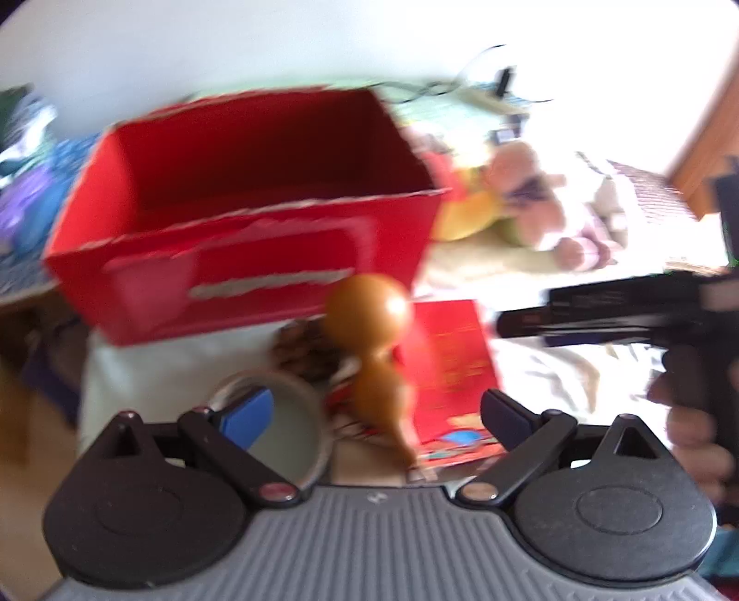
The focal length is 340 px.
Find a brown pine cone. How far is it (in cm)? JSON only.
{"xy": [304, 351], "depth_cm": 24.6}
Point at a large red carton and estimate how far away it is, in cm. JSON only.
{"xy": [142, 245], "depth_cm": 16.6}
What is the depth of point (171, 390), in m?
0.231
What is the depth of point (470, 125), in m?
0.566
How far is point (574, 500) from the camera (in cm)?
5.1
